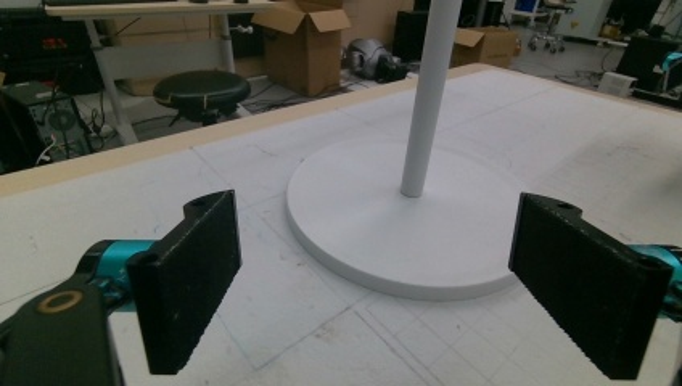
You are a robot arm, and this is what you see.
(1) Which is closer to the camera if you compare the point at (153, 143) and the point at (139, 126)?
Solution: point at (153, 143)
(2) How far away from the viewer does the point at (261, 105) sit, in feet?
Solution: 7.3
(3) Find the distance between the point at (658, 100) and the camera. Measure in feet.
Solution: 8.6
(4) Distance, the point at (546, 187) to the point at (658, 100), in feet?
Solution: 10.8
(5) Which one is farther, camera-wise: the point at (44, 52) or the point at (546, 187)?
Solution: point at (44, 52)
(6) Find the distance between the point at (626, 23) and the camera. Measure in feet.
Solution: 14.2
(7) How distant is the point at (153, 143) from the point at (44, 52), in feet?
Solution: 7.8
